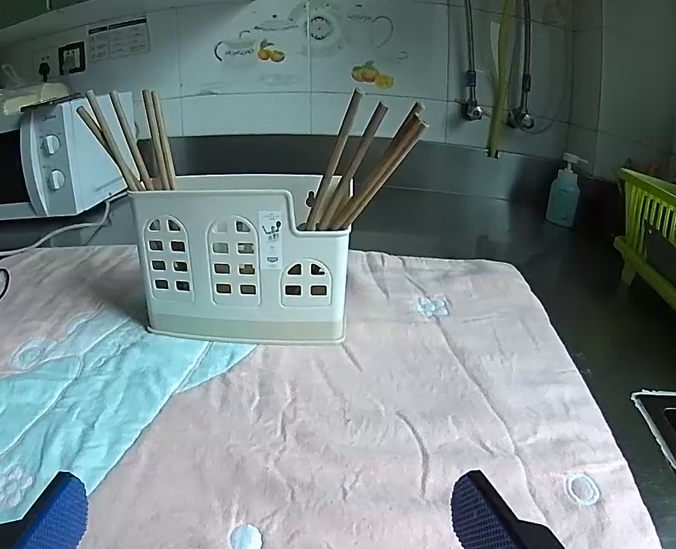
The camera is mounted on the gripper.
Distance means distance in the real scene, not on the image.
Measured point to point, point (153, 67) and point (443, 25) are 73.1 centimetres apart.
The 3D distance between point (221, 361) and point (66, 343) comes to 16.9 centimetres.
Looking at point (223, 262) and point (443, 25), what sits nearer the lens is point (223, 262).
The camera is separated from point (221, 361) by 39.5 centimetres.
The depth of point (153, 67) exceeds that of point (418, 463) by 77.0 centimetres.
